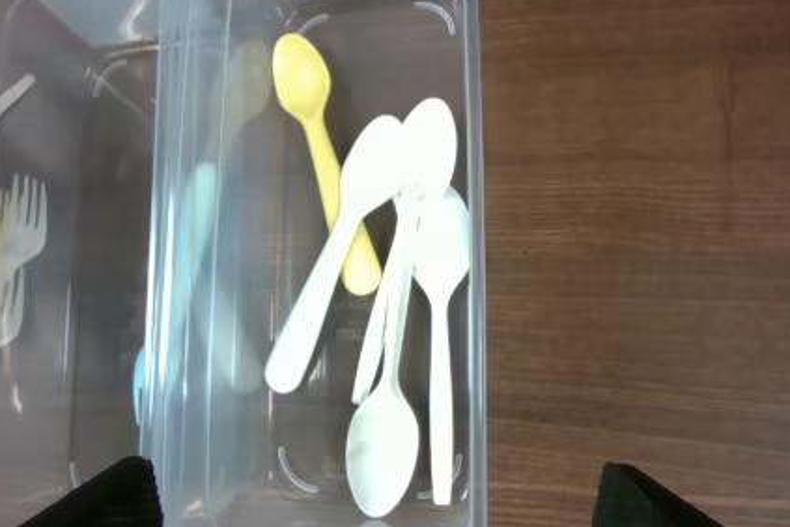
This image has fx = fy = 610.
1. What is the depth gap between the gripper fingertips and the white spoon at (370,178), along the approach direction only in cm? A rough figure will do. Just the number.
24
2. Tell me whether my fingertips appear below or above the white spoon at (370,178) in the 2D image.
below
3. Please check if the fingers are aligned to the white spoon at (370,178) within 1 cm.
no
